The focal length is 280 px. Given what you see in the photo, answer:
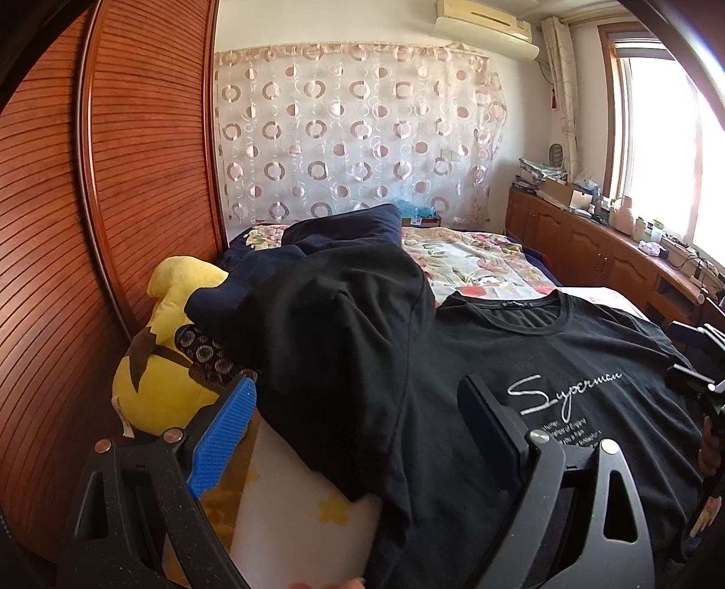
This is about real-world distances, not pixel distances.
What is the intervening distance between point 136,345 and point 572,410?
0.58 metres

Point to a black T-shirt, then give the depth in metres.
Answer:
(520,362), 0.273 metres

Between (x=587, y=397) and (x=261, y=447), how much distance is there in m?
0.34

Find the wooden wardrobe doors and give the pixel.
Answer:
(113, 204)

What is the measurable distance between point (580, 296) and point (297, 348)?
1.661 ft

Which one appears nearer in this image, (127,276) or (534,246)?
(127,276)

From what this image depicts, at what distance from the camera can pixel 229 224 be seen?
6.534ft

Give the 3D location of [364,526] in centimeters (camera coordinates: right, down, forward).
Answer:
(0.6, 15.0, 14.9)

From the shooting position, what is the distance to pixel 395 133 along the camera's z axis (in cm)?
168.6

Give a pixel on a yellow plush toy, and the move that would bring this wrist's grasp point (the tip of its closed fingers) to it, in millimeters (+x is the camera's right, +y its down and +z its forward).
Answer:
(158, 375), offset (-293, 68, 204)

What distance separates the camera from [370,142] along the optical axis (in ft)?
5.64

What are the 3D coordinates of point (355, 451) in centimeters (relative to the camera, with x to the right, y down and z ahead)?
(0.1, 9.5, 16.8)

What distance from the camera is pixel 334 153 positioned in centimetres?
175.1

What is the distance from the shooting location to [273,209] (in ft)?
6.39

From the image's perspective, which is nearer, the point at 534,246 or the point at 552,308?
the point at 552,308

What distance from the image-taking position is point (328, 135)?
5.490 feet

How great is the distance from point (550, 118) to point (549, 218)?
1031 mm

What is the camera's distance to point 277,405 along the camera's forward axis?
194 mm

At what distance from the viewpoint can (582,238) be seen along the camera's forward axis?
1206 millimetres

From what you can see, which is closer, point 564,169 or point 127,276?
point 127,276
